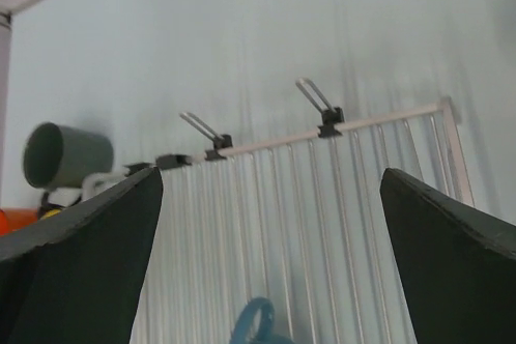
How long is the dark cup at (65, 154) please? 4.7 inches
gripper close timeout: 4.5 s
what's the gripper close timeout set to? 4.5 s
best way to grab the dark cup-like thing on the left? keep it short pinch gently across its sides
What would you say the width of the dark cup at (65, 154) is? 3.2 inches
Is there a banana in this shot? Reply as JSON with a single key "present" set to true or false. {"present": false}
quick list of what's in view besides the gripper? dark cup, ribbed white panel or rack, two clips, blue looped object, orange-red object
